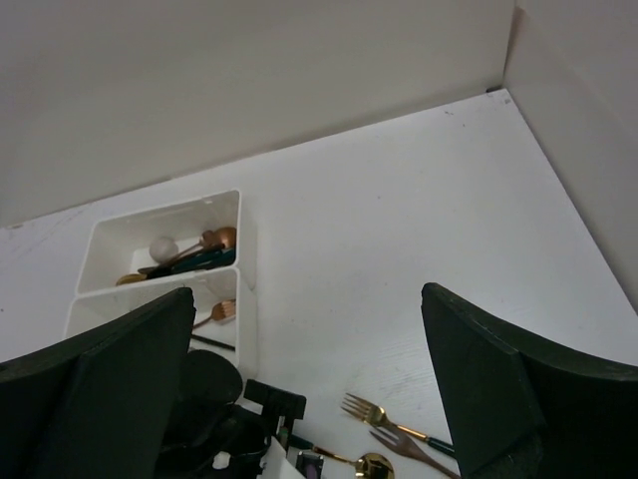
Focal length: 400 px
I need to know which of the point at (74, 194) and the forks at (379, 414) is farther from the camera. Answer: point at (74, 194)
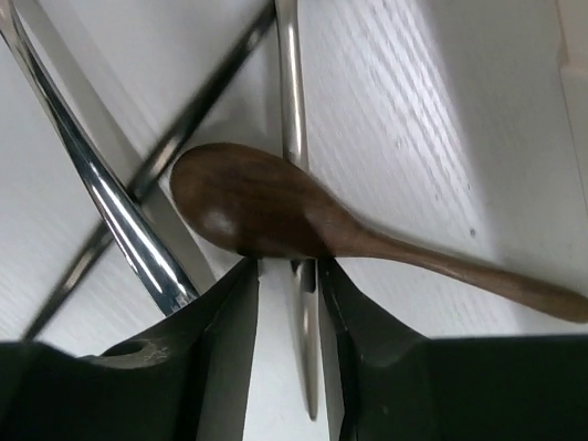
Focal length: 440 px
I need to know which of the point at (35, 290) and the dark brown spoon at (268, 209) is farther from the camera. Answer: point at (35, 290)
